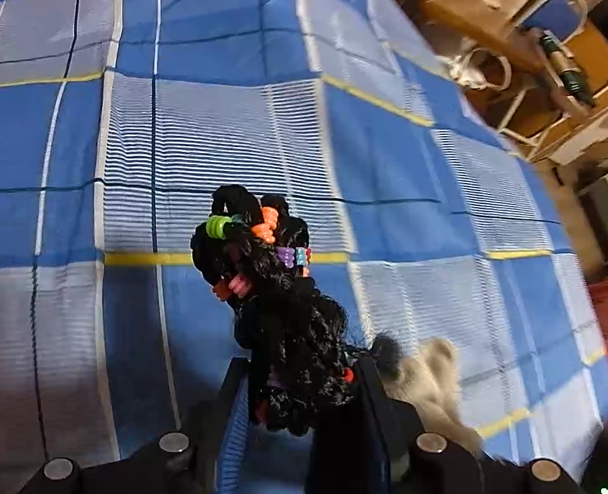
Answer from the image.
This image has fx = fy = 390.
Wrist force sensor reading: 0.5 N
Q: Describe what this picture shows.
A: A gripper with dark jaws is over a blue and white checked cloth, with a black braided bundle between the jaws, a pale fuzzy object beside it and a cluttered wooden surface in the top right corner.
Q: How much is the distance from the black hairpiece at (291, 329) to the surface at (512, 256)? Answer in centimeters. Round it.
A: 36 cm.
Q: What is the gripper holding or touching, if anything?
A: The gripper has a bundle of black braided strands with colourful beads or bands between its jaws.
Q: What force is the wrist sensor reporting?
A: The wrist force sensor is reporting 0.5 N.
